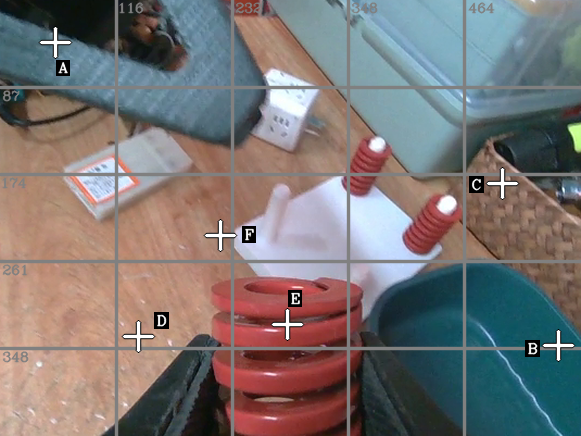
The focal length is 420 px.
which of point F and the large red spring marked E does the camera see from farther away point F
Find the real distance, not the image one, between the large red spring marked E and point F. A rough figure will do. 291 millimetres
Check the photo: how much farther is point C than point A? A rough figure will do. 326 millimetres
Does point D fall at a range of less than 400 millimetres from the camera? yes
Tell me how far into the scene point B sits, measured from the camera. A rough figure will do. 316 millimetres
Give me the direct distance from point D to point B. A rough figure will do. 305 millimetres
